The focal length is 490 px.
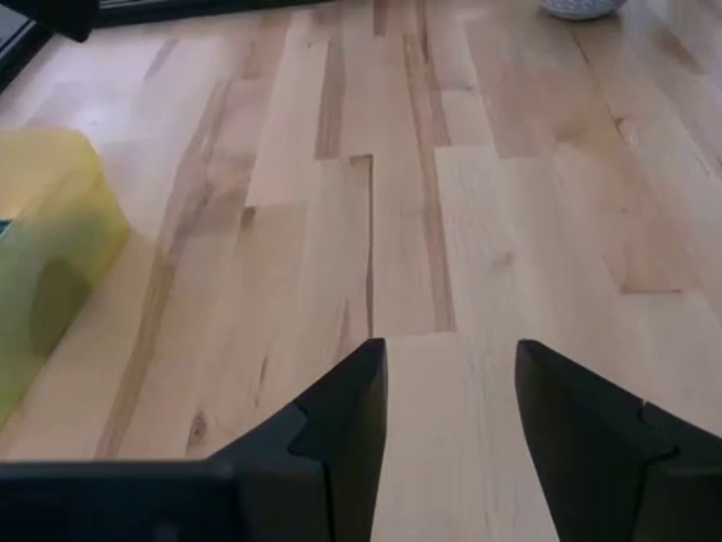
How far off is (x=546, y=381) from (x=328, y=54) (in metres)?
0.437

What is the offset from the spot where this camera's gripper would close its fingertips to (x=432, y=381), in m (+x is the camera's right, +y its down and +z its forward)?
(0.014, 0.033, 0.125)

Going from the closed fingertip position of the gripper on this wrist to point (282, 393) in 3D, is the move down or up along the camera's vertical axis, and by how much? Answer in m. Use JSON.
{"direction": "down", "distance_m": 0.040}

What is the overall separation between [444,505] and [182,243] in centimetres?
22.6

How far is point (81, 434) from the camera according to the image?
0.247m

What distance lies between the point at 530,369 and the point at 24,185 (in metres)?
0.357

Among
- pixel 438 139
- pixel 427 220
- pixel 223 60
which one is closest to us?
pixel 427 220

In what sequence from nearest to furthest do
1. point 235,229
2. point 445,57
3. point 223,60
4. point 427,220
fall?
point 427,220 < point 235,229 < point 445,57 < point 223,60

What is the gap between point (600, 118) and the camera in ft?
1.118

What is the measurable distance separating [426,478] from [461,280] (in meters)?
0.108

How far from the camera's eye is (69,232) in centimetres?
29.1

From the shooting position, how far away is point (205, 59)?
486 millimetres

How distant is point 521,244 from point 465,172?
0.240 feet

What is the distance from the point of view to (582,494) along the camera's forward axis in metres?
0.071

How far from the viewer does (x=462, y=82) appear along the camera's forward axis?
0.396m

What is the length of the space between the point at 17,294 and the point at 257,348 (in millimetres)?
122

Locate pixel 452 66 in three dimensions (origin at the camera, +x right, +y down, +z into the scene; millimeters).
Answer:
(79, -175, 413)

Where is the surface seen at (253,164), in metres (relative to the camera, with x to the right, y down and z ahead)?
(-0.077, -0.077, 0.366)

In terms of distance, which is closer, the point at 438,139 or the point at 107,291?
the point at 107,291

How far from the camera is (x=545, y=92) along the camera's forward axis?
1.219ft

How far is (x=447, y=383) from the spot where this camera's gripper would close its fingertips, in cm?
12.9

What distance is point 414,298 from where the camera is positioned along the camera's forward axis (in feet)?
0.870

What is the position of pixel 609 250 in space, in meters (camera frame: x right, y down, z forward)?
(0.142, -0.012, 0.264)

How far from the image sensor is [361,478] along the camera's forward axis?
77 millimetres

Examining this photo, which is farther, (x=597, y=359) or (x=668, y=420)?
(x=597, y=359)

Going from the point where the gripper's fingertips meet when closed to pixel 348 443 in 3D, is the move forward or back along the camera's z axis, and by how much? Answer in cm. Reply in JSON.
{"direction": "back", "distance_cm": 4.1}

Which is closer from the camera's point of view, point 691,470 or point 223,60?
point 691,470
